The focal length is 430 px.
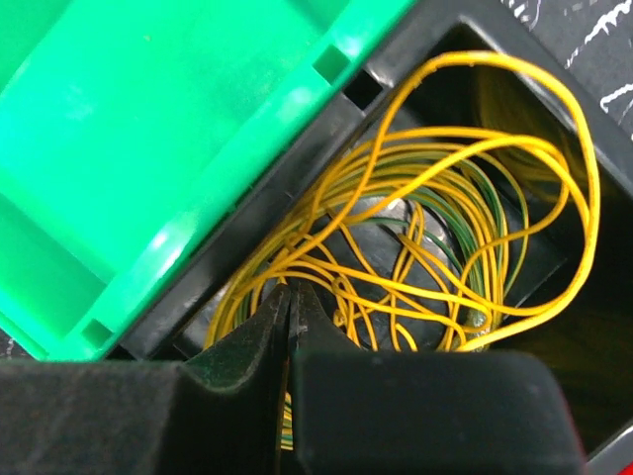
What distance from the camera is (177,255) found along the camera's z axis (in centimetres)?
10.5

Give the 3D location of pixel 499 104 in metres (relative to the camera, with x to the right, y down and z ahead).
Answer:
(0.049, -0.035, 0.114)

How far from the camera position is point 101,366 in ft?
0.109

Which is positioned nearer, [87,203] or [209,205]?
[209,205]

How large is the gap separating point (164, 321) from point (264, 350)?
1.33 inches

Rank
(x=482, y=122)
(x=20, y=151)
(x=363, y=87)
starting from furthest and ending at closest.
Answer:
(x=20, y=151) > (x=482, y=122) > (x=363, y=87)

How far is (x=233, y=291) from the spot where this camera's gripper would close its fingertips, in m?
0.023

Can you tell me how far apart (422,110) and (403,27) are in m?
0.068

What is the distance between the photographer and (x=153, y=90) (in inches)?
6.84

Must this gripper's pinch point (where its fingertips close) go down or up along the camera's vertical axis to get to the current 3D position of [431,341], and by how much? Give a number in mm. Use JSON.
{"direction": "down", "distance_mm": 26}

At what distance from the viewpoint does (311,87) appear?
9.9 centimetres

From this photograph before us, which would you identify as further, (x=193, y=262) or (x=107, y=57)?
(x=107, y=57)

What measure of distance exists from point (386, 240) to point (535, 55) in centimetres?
9.6

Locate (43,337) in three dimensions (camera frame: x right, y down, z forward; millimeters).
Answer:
(-95, 35, 146)

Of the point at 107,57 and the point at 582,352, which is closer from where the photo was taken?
the point at 582,352

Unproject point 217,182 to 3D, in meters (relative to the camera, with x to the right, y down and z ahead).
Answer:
(-0.024, -0.013, 0.103)

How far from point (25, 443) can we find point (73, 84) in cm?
18.1

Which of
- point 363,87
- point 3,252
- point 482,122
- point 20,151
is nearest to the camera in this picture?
point 363,87

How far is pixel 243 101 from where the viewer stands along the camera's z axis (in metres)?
0.174

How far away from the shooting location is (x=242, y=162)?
0.102 m

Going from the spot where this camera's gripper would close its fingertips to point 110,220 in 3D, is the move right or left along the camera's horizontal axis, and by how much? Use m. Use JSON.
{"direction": "left", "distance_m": 0.079}

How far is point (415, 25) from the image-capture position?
0.095 meters

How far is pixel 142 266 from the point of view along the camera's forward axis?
10.6cm

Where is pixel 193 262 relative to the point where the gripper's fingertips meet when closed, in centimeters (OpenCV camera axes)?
(-2.1, -1.3, -4.4)

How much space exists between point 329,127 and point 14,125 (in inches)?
5.97

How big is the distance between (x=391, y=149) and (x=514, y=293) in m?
0.085

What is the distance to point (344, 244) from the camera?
180 millimetres
